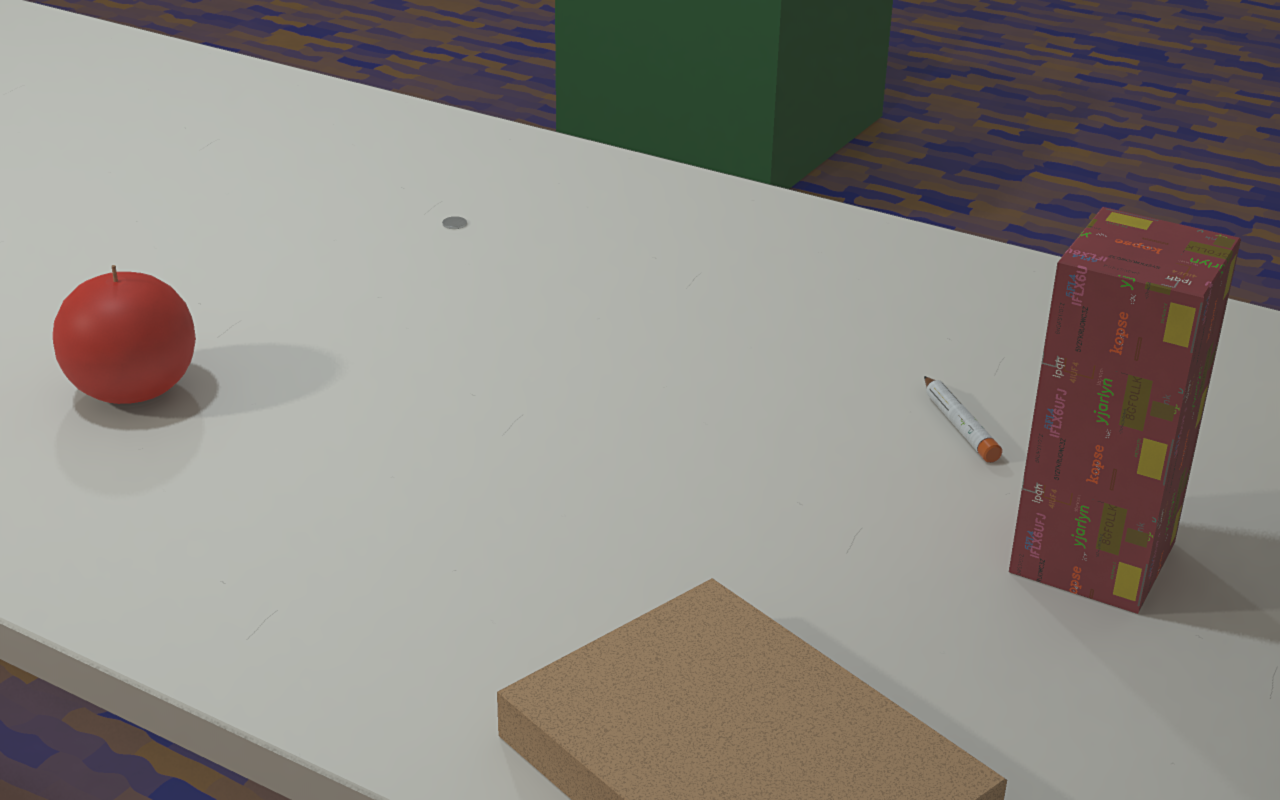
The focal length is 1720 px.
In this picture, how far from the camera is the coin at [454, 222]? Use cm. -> Maybe 127.9 centimeters.
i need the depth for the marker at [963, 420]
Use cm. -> Looks like 103.3 centimeters.
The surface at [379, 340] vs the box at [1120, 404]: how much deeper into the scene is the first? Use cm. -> About 28.6 centimeters further away.
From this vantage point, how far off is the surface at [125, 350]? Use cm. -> The camera is 100.9 centimeters from the surface at [125, 350].
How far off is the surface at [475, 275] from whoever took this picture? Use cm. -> The camera is 121.0 centimeters from the surface at [475, 275].
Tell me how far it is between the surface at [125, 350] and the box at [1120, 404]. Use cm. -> Roughly 56.4 centimeters in a straight line.
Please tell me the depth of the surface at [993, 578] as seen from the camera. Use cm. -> Depth: 91.7 centimeters.
